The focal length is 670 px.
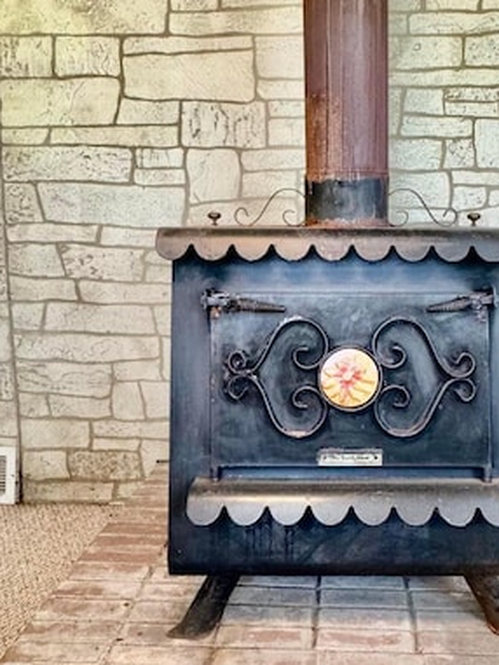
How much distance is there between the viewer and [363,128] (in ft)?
4.26

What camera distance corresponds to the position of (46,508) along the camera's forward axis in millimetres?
2423

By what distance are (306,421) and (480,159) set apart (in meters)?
1.29

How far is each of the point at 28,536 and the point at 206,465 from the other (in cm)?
118

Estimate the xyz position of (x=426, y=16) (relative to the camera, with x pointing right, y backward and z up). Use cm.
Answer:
(57, -205, 102)

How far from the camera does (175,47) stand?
2168 mm

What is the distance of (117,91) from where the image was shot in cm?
221

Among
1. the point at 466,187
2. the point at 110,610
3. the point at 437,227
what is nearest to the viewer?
the point at 437,227

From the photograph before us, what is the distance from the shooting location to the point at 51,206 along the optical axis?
7.55ft

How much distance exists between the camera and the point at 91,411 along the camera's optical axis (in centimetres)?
239

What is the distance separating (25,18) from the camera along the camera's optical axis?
87.4 inches

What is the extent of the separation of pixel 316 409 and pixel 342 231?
0.33m

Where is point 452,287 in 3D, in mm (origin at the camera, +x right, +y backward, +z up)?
(377, -1197, 85)

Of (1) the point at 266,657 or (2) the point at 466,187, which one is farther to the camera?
(2) the point at 466,187

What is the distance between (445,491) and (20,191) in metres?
1.74

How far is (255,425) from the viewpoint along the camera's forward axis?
4.15 ft

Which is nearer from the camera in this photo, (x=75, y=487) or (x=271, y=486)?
(x=271, y=486)

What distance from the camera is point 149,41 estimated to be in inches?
85.6

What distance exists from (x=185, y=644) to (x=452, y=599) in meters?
0.55

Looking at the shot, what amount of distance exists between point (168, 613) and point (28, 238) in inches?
54.5

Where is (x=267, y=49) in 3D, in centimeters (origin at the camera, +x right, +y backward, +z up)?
(7, -212, 91)

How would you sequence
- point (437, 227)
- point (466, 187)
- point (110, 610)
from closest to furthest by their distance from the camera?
1. point (437, 227)
2. point (110, 610)
3. point (466, 187)

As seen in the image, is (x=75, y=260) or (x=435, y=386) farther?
(x=75, y=260)
